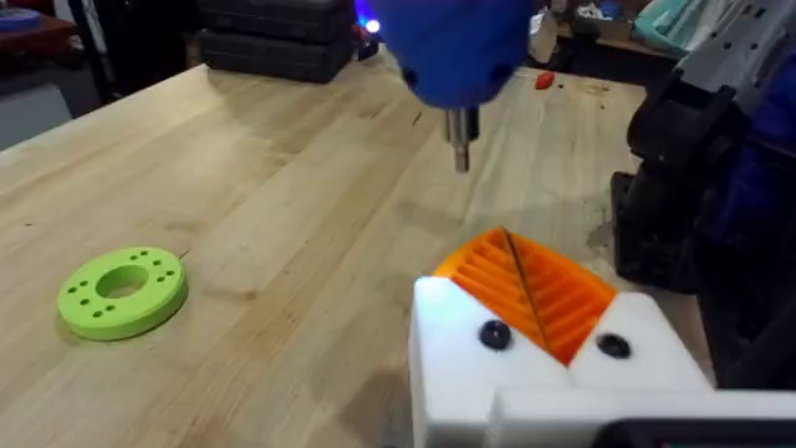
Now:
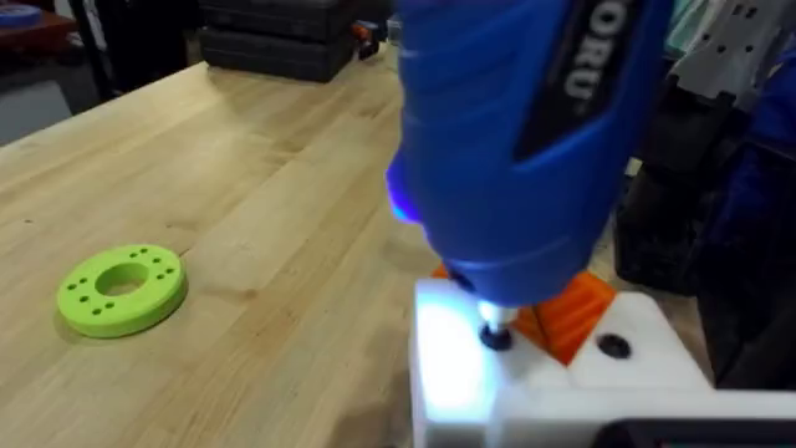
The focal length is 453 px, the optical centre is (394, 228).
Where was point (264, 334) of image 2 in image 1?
[264, 335]
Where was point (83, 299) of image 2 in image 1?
[84, 302]
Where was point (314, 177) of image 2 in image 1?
[313, 178]
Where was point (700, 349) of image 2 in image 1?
[701, 348]
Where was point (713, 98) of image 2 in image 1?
[714, 92]
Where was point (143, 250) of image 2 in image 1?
[144, 253]
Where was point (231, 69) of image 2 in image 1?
[231, 71]
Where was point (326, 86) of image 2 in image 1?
[325, 87]
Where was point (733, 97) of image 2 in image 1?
[733, 92]
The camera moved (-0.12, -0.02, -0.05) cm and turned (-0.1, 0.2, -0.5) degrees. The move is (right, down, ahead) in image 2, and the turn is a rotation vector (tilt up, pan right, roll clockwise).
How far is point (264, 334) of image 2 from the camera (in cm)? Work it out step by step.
Same point in image 1: (264, 335)
Lens distortion: small
With the camera's turn undone = (264, 335) rotated by (0.1, -0.2, 0.5) degrees = (261, 333)
Shift in x = 261 - 264 = -3 px, too small to triangulate
Depth by eye ≈ 35.0 cm
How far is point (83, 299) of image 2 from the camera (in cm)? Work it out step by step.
Same point in image 1: (84, 302)
Lens distortion: small
With the camera's turn undone = (84, 302) rotated by (0.1, -0.2, 0.5) degrees = (81, 299)
Shift in x = 81 - 83 = -2 px, too small to triangulate
Depth by eye ≈ 34.2 cm
